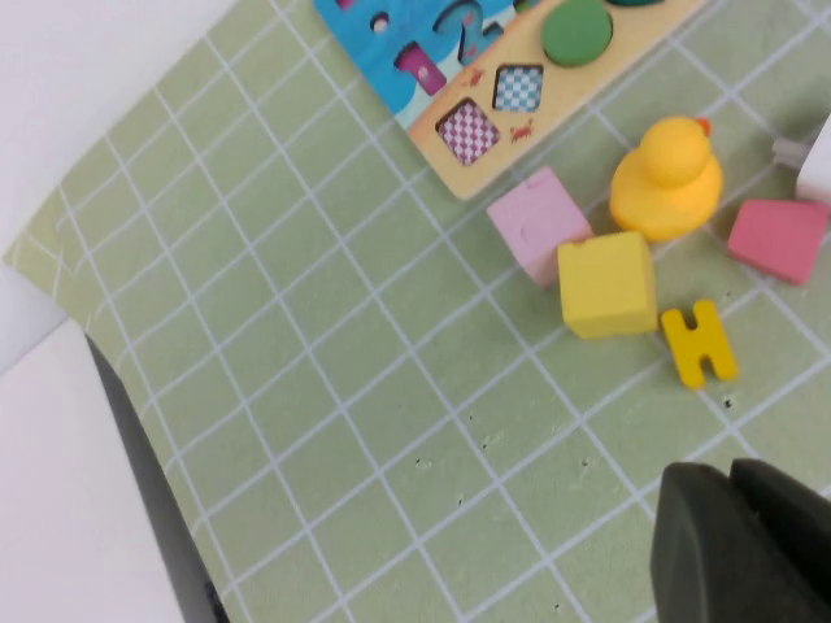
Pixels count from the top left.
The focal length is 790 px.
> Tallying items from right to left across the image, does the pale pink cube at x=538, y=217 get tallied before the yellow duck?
No.
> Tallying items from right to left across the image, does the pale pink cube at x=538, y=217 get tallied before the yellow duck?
No.
